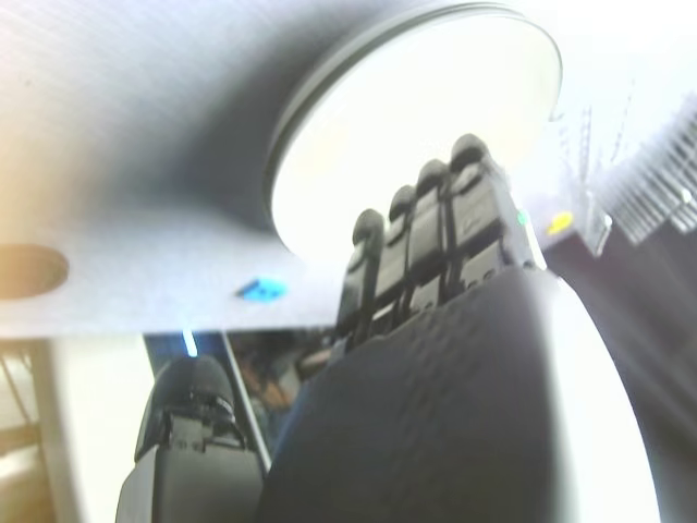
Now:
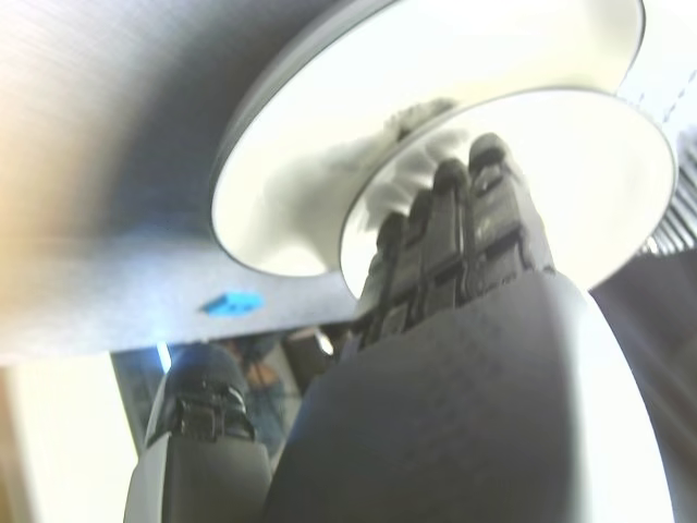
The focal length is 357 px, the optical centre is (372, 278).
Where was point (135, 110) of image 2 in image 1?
[216, 114]
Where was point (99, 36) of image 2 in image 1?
[204, 67]
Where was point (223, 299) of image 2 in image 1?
[256, 283]
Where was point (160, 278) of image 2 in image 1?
[211, 256]
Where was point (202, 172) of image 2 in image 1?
[251, 162]
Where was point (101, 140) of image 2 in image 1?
[193, 135]
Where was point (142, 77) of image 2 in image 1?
[224, 93]
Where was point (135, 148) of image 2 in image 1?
[212, 142]
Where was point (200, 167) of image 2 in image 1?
[251, 157]
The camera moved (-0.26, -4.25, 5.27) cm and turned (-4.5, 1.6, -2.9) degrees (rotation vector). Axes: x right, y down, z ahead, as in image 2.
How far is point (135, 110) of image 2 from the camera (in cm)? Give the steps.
Match in image 1: (216, 114)
Lens distortion: small
Corrected for the turn = (216, 114) rotated by (4.5, -1.6, 2.9) degrees = (207, 68)
Shift in x = 207 - 135 = 72 px
Pixels from centre = 207 - 372 = -165 px
Depth = (focal length * move right - pixels from centre * move ahead) / shift = (357 * (-0.26) - (-165) * 5.27) / 72 = (-92.82 - (-869.55)) / 72 = 776.73 / 72 = 10.8 cm
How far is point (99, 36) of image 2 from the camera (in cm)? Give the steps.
Match in image 1: (204, 67)
Lens distortion: small
Corrected for the turn = (204, 67) rotated by (4.5, -1.6, 2.9) degrees = (195, 15)
Shift in x = 195 - 99 = 96 px
Pixels from centre = 195 - 372 = -177 px
Depth = (focal length * move right - pixels from centre * move ahead) / shift = (357 * (-0.26) - (-177) * 5.27) / 96 = (-92.82 - (-932.79)) / 96 = 839.97 / 96 = 8.7 cm
